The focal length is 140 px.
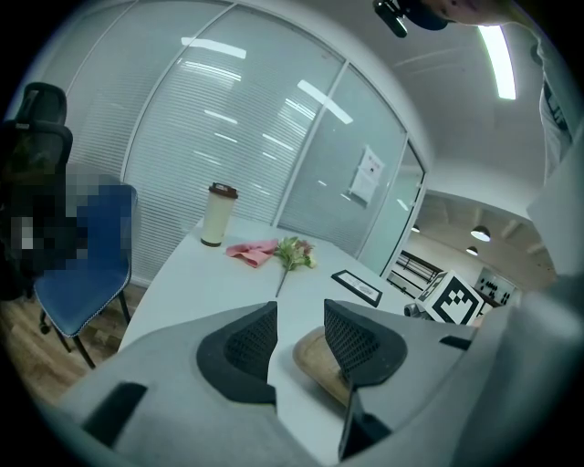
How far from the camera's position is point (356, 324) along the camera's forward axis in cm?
6.9

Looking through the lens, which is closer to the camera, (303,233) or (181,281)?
(181,281)

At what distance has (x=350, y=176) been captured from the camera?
43.08 inches

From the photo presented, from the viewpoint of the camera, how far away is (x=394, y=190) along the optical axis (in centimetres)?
145.6

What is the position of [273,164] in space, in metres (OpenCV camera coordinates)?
(-0.147, -0.449, 0.826)

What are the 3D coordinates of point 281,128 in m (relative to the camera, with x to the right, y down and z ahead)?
(-0.094, -0.683, 0.755)

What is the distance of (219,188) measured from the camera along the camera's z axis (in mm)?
335

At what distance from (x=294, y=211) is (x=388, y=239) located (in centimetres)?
153.1

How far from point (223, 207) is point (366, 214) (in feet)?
4.464

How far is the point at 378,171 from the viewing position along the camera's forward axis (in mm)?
1190

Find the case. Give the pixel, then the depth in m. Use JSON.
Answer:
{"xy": [319, 360], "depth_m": 0.142}

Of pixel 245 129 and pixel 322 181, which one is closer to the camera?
pixel 245 129

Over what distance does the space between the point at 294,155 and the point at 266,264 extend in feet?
2.502

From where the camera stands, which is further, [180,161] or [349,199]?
[349,199]

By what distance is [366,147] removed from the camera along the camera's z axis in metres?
1.049

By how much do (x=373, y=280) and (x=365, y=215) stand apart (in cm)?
86.7

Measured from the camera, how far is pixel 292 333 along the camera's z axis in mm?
217

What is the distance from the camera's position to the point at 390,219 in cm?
159.9
